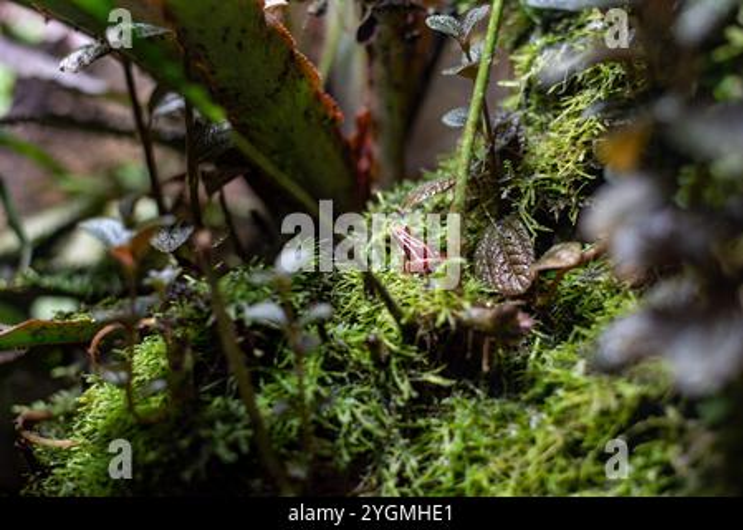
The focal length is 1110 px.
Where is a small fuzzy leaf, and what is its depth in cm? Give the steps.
Position in the image: (507, 257)
Endpoints: (505, 219), (507, 295)
Size in the image = √((507 - 505)² + (295 - 219)²) = 76 px
Real size ≈ 2.2 cm
Depth = focal length · real size / size in the image = 1110 · 2.2 / 76 = 32.1 cm
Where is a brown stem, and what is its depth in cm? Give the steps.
Position in the image: (144, 138)
Endpoints: (124, 58), (162, 214)
Size in the image = √((162 - 124)² + (214 - 58)²) = 161 px
Real size ≈ 5.8 cm
Depth = focal length · real size / size in the image = 1110 · 5.8 / 161 = 40.0 cm
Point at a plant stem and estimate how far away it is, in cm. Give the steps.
Position in the image: (240, 370)
Endpoints: (197, 237), (280, 492)
Size in the image = √((280 - 197)² + (492 - 237)²) = 268 px
Real size ≈ 6.6 cm
Depth = focal length · real size / size in the image = 1110 · 6.6 / 268 = 27.3 cm
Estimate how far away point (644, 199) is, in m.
0.248
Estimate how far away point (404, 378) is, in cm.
29.8
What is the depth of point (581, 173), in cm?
33.6
